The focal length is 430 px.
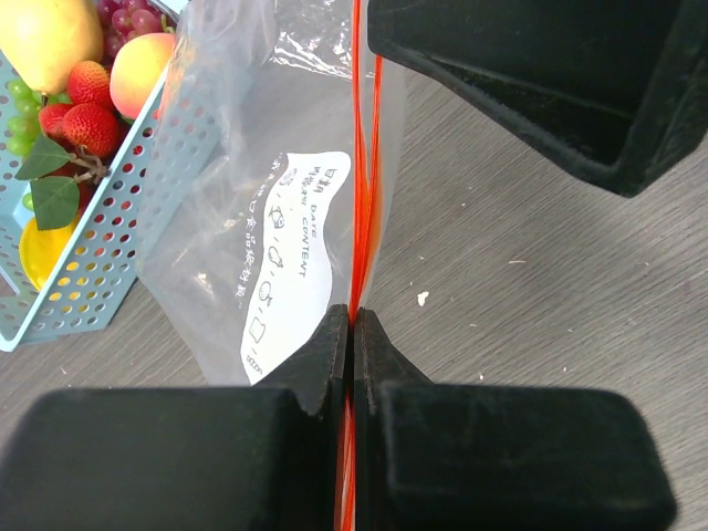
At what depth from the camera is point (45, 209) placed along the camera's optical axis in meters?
0.327

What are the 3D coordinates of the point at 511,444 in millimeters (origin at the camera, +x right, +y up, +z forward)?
(12, -13, 32)

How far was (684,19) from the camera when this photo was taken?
0.045m

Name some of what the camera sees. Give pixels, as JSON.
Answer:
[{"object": "strip", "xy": [360, 254]}]

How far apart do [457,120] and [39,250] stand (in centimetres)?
35.8

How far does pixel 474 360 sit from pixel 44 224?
34.0 cm

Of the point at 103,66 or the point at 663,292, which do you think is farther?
the point at 103,66

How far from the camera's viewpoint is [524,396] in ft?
0.113

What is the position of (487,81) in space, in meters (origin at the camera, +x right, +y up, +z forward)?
(0.026, 0.036, 0.083)

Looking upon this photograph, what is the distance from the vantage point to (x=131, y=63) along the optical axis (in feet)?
1.000

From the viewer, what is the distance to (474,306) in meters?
0.281

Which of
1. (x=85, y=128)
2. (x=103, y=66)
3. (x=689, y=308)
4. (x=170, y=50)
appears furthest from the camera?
(x=103, y=66)

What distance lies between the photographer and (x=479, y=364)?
278 millimetres

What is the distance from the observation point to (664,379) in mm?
240

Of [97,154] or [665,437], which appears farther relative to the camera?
[97,154]

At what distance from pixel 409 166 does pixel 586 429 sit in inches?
11.15

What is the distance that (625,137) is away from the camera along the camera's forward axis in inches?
2.40

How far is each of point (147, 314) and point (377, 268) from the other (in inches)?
8.69
